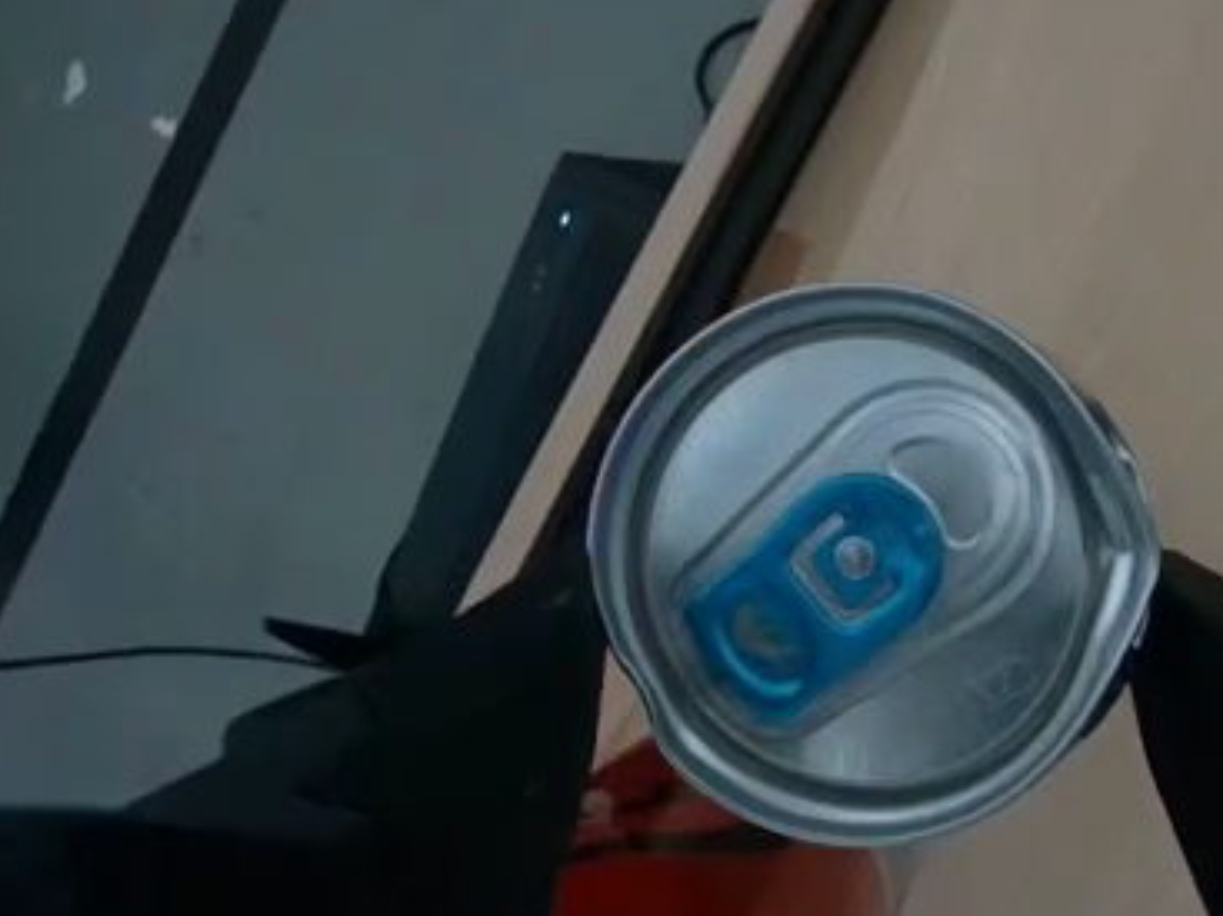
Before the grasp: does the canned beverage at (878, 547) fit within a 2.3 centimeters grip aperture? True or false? False
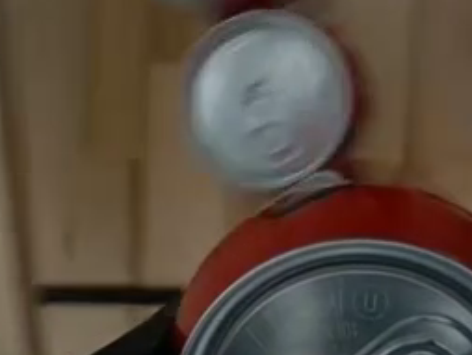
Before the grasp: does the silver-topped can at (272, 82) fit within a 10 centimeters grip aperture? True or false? True
